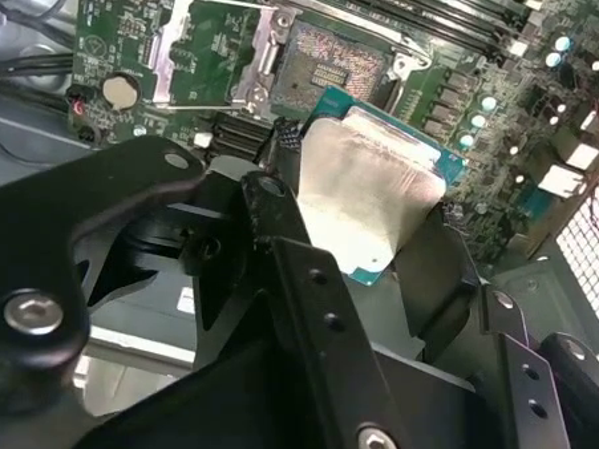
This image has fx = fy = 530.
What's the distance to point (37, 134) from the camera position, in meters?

The camera is 0.328 m from point (37, 134).

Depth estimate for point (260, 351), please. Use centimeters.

Roughly 7.8 cm.

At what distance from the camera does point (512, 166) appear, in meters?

0.331 m from the camera.

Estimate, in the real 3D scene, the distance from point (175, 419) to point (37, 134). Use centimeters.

That's roughly 31.2 cm.

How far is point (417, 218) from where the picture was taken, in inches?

The depth is 5.9 in.

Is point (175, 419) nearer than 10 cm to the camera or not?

yes

